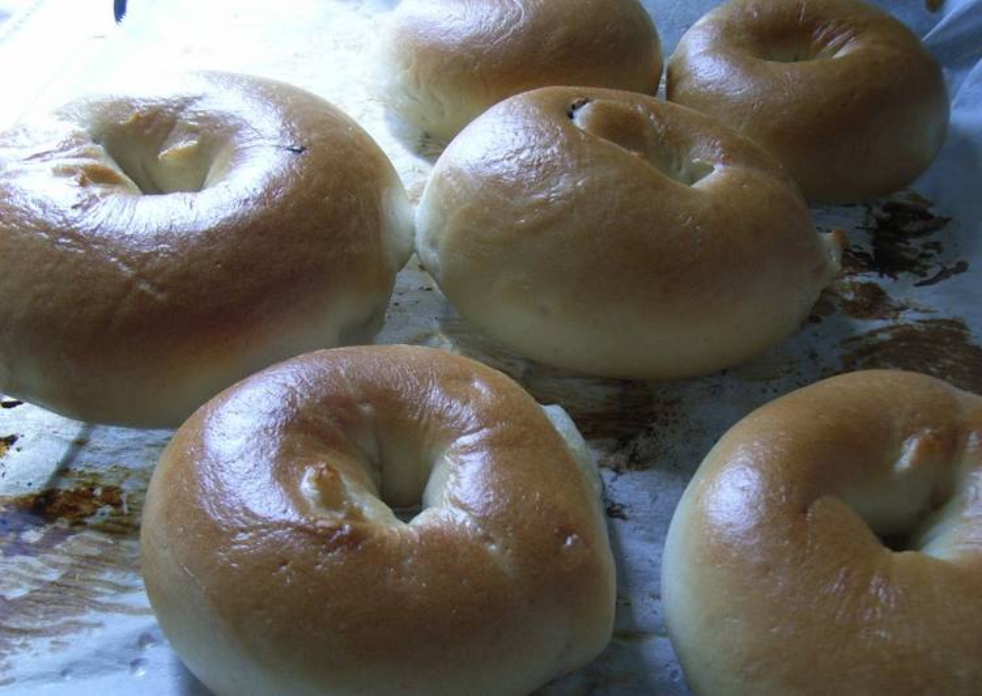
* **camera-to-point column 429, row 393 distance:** 29.8 centimeters.
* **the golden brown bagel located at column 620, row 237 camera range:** 32.6 centimeters.
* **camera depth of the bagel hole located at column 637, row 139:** 34.9 centimeters.
